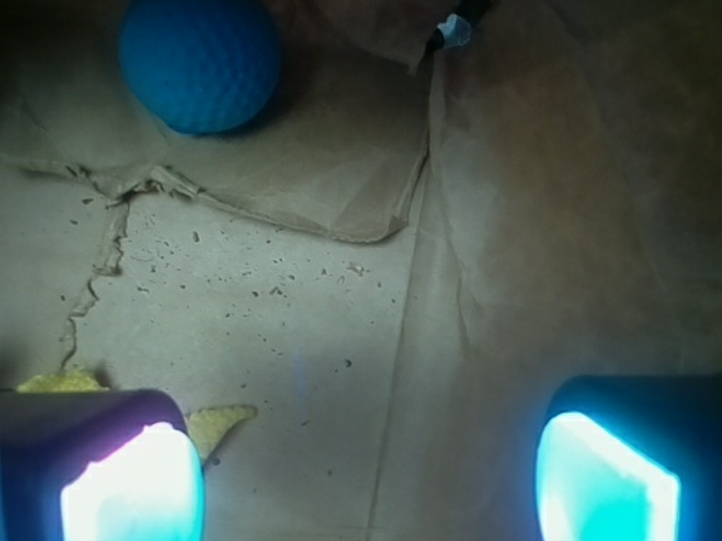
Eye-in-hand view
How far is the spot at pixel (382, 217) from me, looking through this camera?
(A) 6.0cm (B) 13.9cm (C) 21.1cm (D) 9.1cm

B

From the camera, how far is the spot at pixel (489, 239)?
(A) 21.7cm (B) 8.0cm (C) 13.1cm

C

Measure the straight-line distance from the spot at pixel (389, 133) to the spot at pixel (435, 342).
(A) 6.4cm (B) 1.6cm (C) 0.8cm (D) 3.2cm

A

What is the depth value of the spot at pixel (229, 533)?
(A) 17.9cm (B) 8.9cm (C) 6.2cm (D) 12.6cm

D

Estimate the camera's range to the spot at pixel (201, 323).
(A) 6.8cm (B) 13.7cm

B

